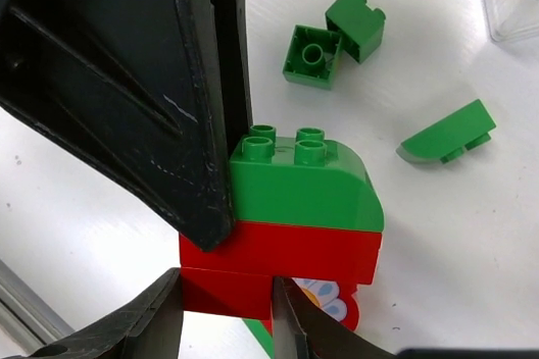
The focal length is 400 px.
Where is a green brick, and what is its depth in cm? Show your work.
Location: (305, 178)
Edges: (231, 170), (370, 182)
Apparent size = sqrt((370 - 231)**2 + (182 - 170)**2) = 140 px
Physical size ~ 4.0 cm
Distance from the camera = focal length * physical size / apparent size = 400 * 4.0 / 140 = 11.4 cm
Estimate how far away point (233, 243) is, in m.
0.13
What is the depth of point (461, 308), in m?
0.26
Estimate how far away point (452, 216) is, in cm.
25.6
